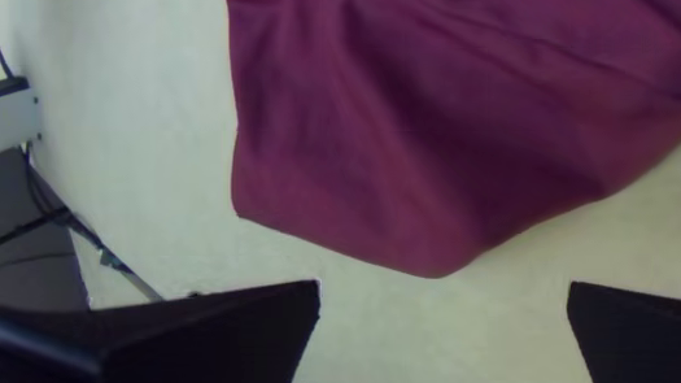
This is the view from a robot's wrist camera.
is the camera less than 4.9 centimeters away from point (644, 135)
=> No.
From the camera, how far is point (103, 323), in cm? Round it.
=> Approximately 6 centimeters.
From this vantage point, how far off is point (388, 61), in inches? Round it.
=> Approximately 6 inches.
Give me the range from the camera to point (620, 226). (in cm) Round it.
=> Approximately 13 centimeters.
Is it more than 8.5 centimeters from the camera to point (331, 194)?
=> Yes.
